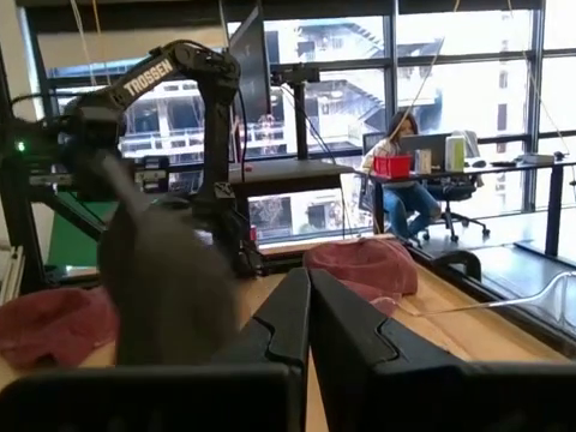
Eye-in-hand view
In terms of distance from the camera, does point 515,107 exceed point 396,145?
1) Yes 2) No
1) Yes

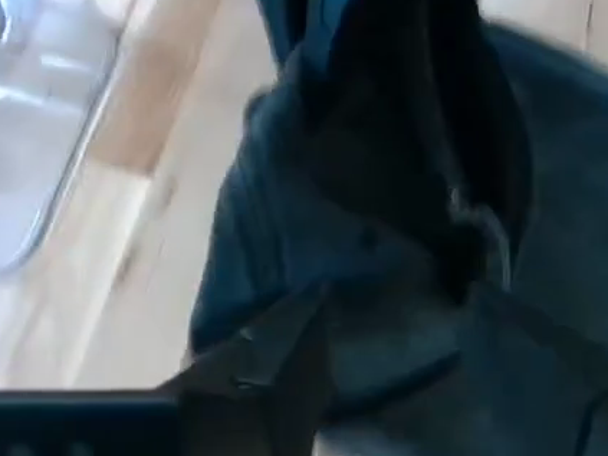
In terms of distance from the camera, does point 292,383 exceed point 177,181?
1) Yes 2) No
2) No

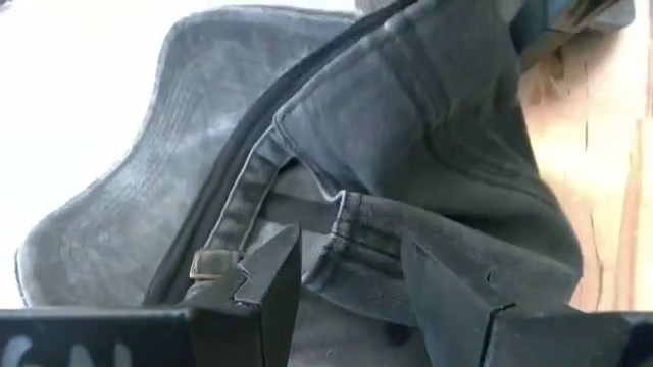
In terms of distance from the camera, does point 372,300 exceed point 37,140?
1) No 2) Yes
1) No

